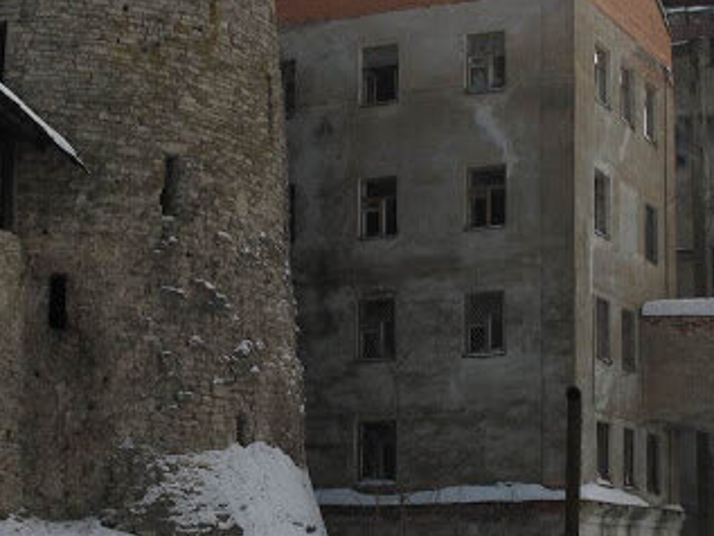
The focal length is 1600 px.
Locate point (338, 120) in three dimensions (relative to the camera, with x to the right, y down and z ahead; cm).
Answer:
(-39, -325, 3545)

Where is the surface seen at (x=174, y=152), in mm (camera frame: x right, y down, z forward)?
(-3003, -1912, 26708)

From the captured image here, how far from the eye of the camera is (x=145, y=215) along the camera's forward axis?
26160 mm

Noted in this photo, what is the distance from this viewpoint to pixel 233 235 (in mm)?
27282

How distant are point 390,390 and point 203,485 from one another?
847 centimetres

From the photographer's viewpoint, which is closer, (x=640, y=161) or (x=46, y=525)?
(x=46, y=525)

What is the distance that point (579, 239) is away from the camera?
107 ft

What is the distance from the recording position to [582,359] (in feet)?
105

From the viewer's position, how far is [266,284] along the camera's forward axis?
91.7 ft

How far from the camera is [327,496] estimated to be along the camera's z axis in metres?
33.3

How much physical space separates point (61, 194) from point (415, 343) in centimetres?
1022

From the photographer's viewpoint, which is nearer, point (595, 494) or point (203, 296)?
point (203, 296)

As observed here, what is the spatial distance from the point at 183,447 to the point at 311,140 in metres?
11.5

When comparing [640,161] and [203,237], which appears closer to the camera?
[203,237]

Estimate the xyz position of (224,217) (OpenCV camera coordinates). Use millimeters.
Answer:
(-2231, -851, 27171)

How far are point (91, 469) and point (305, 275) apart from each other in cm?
1092

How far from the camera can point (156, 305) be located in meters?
25.9

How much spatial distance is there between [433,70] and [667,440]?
9883mm

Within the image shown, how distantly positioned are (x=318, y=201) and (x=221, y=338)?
911 centimetres

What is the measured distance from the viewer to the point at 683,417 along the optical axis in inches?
1364

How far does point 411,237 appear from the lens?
34202mm
